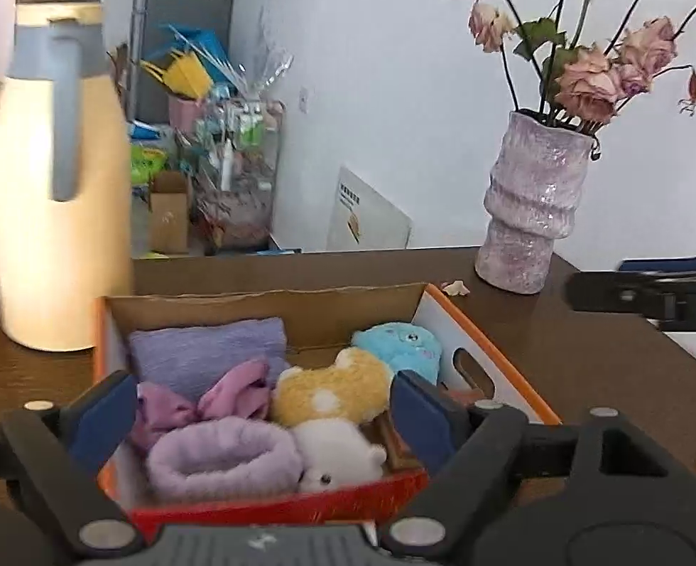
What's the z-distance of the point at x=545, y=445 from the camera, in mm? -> 91 mm.
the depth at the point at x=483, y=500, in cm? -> 7.1 cm.
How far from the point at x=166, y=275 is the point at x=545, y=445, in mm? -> 574 mm.
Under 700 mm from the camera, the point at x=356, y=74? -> No.
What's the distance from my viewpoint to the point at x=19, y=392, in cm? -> 38.9 cm.
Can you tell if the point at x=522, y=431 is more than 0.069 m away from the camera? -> Yes.
